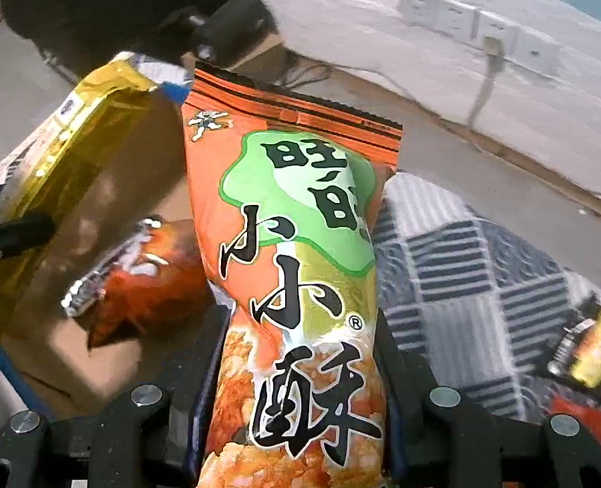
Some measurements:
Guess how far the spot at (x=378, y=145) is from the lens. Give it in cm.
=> About 14.1 cm.
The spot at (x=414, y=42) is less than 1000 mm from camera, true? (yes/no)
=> yes
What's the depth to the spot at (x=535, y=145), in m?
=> It's roughly 0.780 m from the lens.
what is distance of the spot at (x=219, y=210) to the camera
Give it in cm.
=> The camera is 11.5 cm from the spot at (x=219, y=210).
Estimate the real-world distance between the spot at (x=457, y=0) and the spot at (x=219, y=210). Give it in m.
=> About 0.770 m apart.
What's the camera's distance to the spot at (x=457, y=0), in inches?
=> Roughly 25.5 in from the viewpoint.
